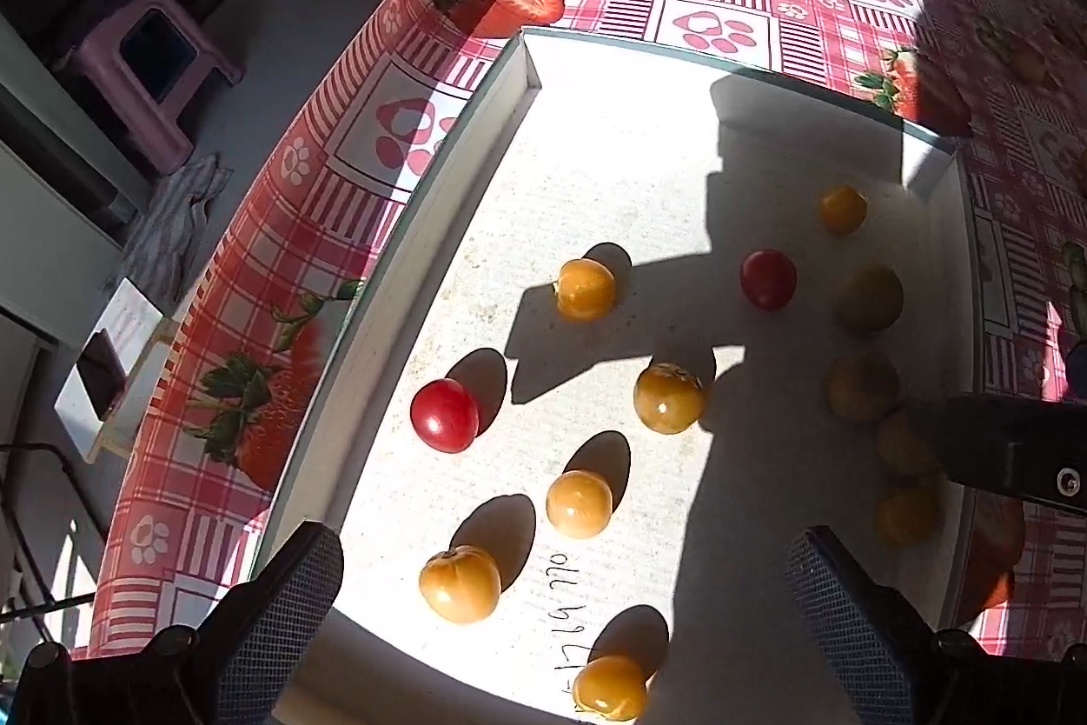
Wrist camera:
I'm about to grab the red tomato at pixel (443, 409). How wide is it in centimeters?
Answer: About 2.3 centimeters.
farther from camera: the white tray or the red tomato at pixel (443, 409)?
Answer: The white tray.
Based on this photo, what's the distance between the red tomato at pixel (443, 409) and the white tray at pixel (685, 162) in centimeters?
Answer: About 14.1 centimeters.
